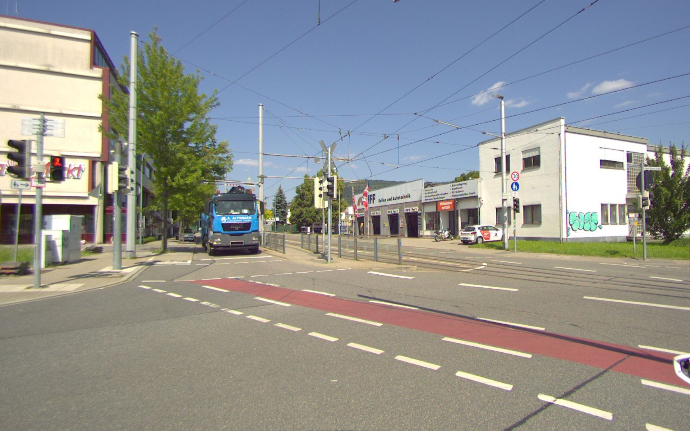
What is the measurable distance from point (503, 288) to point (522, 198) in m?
23.1

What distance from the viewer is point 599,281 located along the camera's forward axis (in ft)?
30.0

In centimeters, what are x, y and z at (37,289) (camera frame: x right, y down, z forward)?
(-634, 140, 723)

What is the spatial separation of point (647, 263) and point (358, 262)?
1183cm

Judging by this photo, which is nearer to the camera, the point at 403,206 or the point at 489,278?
the point at 489,278

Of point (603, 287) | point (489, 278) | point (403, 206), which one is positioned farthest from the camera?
point (403, 206)

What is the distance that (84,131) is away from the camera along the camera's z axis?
104 feet

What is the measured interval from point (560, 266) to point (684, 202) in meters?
14.6

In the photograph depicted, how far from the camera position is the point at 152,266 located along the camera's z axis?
1160 centimetres

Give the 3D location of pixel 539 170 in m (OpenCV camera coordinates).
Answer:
(14.68, -3.47, 27.02)

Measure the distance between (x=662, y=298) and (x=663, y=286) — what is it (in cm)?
198

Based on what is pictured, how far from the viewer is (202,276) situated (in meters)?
9.57

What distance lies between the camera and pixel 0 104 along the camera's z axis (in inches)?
1162

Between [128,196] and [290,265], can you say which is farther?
[128,196]

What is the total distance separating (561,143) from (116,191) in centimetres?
2753

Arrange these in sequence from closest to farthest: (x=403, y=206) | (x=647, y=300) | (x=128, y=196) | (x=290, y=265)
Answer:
(x=647, y=300)
(x=290, y=265)
(x=128, y=196)
(x=403, y=206)

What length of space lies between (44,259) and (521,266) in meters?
15.6

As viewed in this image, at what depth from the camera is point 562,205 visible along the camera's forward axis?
2566cm

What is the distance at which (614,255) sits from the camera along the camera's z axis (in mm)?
16891

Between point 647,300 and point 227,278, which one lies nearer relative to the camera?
point 647,300

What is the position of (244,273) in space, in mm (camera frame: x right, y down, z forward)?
(-2975, 1538, 10196)

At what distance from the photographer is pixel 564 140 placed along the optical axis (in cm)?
2618

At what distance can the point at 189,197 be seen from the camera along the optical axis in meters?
39.3
